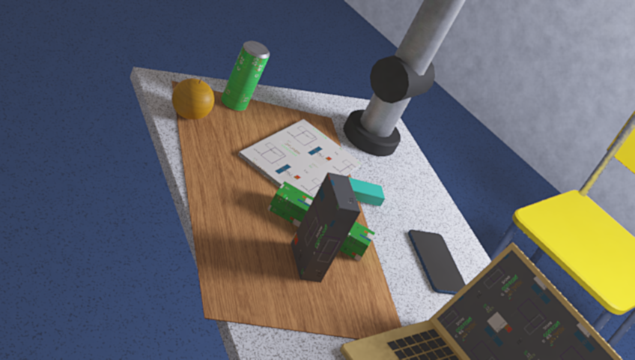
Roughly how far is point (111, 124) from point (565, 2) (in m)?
1.961

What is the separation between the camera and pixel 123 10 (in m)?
3.910

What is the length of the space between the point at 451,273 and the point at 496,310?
0.625 feet

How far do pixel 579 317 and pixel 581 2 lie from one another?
273.9cm

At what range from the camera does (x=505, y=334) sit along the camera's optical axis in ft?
5.091

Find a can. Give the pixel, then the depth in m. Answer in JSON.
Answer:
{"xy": [245, 76], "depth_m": 1.837}

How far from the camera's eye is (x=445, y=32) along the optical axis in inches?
72.61

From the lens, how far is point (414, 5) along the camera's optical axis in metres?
4.566

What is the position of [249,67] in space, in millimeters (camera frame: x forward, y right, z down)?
(1825, -127, -211)

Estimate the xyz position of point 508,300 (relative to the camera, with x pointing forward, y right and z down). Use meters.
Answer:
(1.566, 0.308, 0.194)

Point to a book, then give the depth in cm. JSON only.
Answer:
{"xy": [299, 157], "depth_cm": 183.5}

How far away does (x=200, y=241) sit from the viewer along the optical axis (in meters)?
1.550

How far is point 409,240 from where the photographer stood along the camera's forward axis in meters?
1.792

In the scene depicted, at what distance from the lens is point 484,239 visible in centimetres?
367.2

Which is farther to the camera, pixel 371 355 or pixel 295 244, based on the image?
pixel 295 244

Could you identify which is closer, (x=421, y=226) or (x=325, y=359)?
(x=325, y=359)

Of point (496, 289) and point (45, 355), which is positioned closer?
point (496, 289)

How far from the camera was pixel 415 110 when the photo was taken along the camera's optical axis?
4.253 metres

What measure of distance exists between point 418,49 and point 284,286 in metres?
0.571
